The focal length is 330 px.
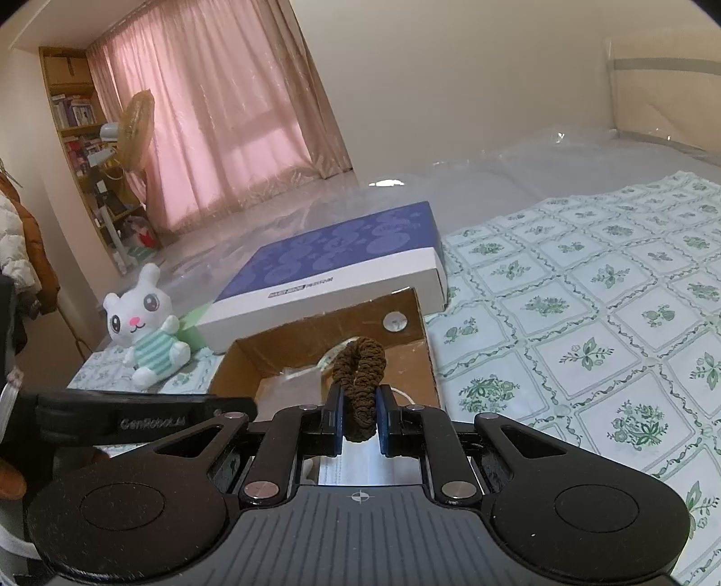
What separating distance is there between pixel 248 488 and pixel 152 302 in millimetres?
508

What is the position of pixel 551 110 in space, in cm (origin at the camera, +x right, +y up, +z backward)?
(76.7, 80.6, -100.9)

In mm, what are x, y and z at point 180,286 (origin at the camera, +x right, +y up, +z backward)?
(-525, 77, -896)

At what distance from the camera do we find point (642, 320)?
0.245 meters

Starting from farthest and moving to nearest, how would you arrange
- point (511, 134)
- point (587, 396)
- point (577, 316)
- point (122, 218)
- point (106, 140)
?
point (122, 218), point (106, 140), point (511, 134), point (577, 316), point (587, 396)

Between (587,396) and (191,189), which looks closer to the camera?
(587,396)

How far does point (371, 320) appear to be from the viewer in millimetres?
351

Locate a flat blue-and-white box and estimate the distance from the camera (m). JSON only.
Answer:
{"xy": [343, 266], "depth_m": 0.443}

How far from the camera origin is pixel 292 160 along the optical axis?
181.3 centimetres

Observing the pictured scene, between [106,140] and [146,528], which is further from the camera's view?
[106,140]

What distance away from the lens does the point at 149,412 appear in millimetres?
126

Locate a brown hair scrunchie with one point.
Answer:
(361, 379)

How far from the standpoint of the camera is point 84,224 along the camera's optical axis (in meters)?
1.349

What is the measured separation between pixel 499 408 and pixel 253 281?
40.8 centimetres

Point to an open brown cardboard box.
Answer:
(419, 325)

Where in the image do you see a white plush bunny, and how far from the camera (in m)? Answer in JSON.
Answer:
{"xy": [144, 325], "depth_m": 0.449}

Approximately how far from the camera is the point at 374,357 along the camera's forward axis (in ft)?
0.477

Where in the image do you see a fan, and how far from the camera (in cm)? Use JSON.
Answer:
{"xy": [135, 131], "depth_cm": 120.3}

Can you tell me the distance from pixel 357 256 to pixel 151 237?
2.008m

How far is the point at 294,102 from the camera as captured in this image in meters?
1.588

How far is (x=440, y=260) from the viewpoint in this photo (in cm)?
39.9

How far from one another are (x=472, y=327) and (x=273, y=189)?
182.6 centimetres
